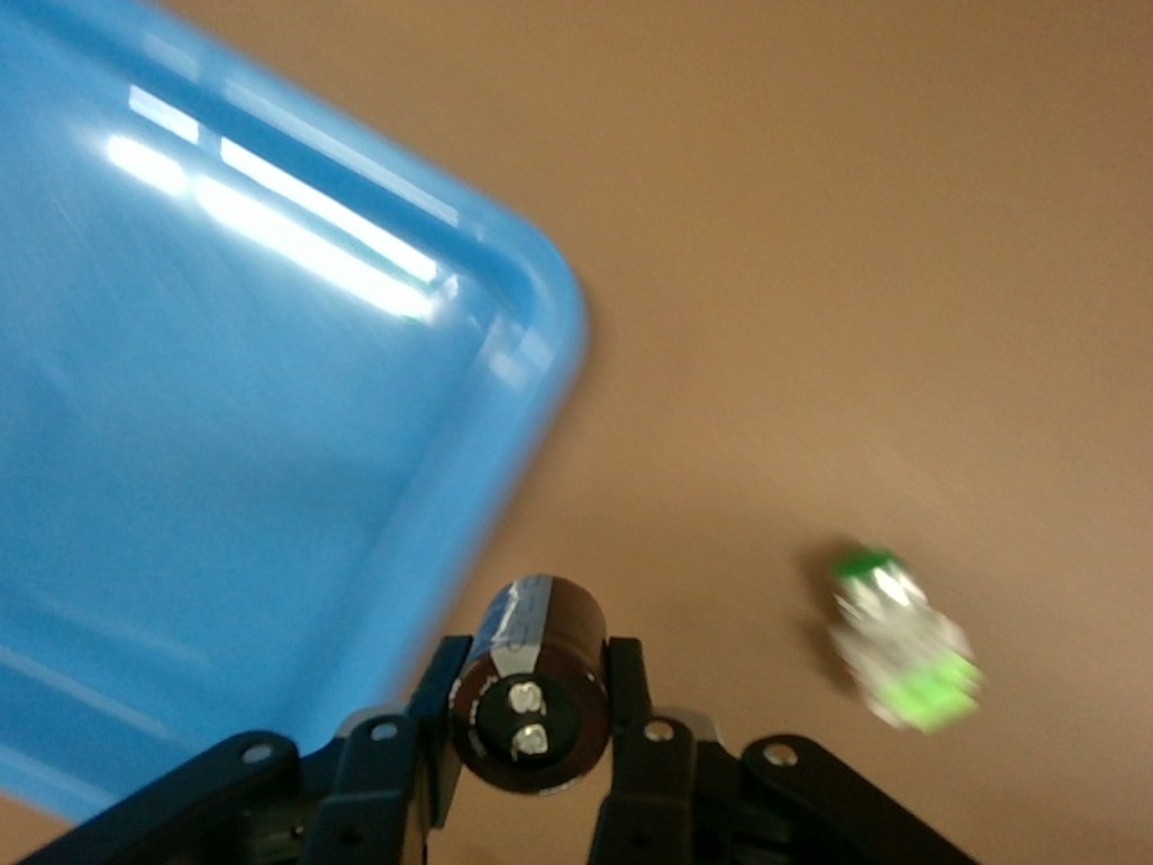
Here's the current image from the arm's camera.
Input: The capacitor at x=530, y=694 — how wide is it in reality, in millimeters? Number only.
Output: 28
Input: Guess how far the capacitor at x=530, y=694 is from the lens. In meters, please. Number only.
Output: 0.128
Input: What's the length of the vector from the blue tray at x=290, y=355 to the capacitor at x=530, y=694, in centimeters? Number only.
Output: 18.6
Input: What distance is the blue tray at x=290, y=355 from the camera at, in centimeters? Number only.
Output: 26.4
